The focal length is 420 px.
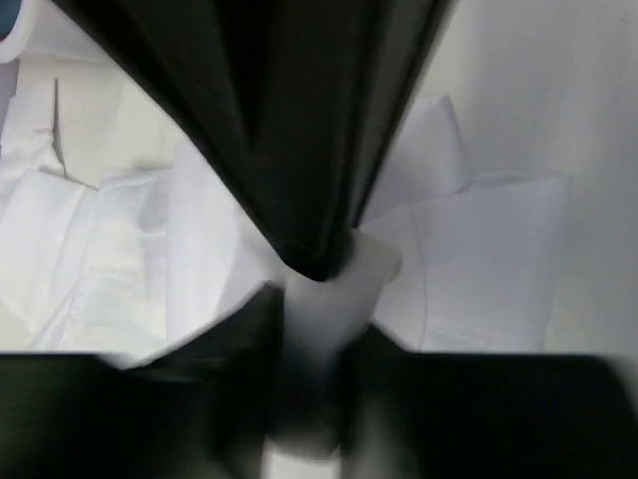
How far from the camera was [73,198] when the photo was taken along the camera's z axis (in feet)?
1.323

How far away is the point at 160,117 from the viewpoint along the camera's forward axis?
349 millimetres

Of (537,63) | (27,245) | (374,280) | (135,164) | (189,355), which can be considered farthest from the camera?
(27,245)

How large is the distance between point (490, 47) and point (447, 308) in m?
0.141

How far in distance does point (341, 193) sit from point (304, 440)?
6.8 cm

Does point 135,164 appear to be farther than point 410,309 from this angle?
Yes

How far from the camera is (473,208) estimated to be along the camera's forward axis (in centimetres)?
21.5

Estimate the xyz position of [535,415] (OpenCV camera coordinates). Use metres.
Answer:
(0.017, 0.014, 0.032)

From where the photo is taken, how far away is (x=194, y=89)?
7.2cm

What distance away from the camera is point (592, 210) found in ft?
0.639

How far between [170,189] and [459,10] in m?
0.230

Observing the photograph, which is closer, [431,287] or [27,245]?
[431,287]

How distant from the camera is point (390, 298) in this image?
23.1cm

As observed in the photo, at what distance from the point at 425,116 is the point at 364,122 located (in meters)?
0.188

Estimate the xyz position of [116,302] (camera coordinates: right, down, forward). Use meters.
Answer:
(-0.173, 0.054, 0.355)

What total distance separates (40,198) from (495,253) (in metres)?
0.430

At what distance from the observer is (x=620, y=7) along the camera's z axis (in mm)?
194

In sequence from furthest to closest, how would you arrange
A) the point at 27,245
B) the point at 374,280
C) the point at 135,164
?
the point at 27,245
the point at 135,164
the point at 374,280

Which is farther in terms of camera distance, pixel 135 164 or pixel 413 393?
pixel 135 164

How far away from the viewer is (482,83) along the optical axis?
0.223 m

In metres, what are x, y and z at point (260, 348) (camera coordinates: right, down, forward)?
(-0.012, 0.023, 0.088)

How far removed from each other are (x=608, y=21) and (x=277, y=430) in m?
0.231

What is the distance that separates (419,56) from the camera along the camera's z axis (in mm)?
68
